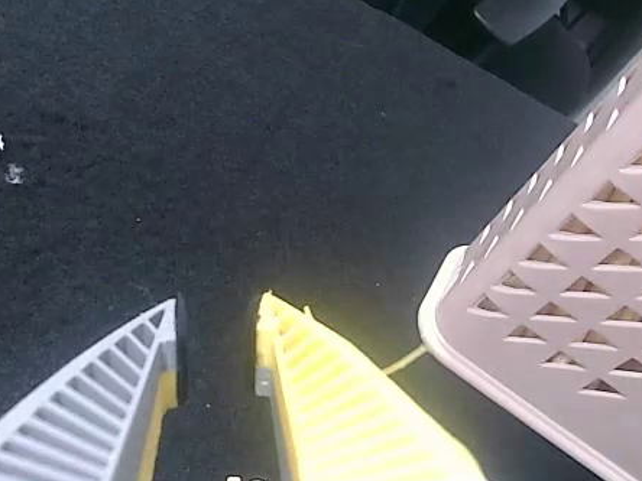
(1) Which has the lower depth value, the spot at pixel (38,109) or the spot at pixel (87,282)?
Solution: spot at pixel (87,282)
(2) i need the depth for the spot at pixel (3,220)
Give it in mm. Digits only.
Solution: 222
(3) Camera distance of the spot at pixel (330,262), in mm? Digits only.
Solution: 275
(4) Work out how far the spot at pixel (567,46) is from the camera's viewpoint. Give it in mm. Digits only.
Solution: 884
